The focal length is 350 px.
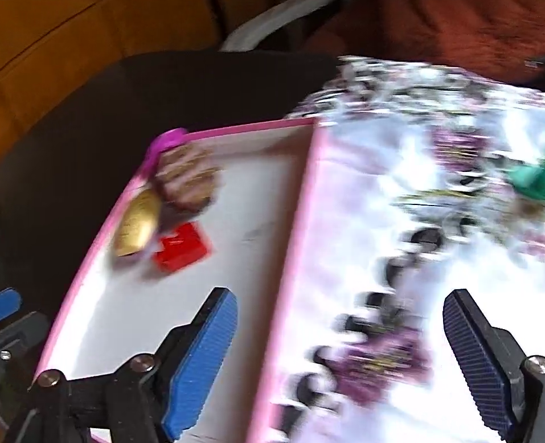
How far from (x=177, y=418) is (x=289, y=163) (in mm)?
273

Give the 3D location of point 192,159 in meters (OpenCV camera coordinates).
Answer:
(-0.069, -0.052, 0.292)

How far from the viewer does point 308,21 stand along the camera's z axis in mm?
880

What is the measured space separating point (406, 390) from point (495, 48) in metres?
0.565

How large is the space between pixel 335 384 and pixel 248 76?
0.432 metres

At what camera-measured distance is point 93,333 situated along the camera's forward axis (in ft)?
0.853

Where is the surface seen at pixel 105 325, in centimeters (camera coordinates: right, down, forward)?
(-14.3, 8.7, 26.2)

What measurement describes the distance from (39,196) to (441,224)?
0.543 meters

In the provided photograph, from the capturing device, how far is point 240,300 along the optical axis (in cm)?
24.2

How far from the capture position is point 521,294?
18.5 centimetres

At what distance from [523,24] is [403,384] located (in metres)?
0.655

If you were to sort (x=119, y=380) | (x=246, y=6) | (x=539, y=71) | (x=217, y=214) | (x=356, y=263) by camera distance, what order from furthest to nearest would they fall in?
(x=246, y=6) > (x=539, y=71) > (x=217, y=214) > (x=356, y=263) > (x=119, y=380)

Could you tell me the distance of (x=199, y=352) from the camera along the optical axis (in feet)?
0.289

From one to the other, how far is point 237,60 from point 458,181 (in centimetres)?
42.6

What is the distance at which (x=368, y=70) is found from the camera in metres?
0.366

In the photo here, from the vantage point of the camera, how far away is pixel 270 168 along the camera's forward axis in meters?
0.325

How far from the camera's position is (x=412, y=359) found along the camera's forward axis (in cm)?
18.4

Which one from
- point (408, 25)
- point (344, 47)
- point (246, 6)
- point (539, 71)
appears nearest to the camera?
point (539, 71)

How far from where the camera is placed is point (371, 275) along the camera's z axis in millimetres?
235

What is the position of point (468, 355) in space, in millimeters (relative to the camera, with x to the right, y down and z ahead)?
(52, 38, 80)

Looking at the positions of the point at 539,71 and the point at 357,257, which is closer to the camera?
the point at 357,257

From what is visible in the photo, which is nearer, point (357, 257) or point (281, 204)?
point (357, 257)

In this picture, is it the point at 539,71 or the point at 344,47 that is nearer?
the point at 539,71
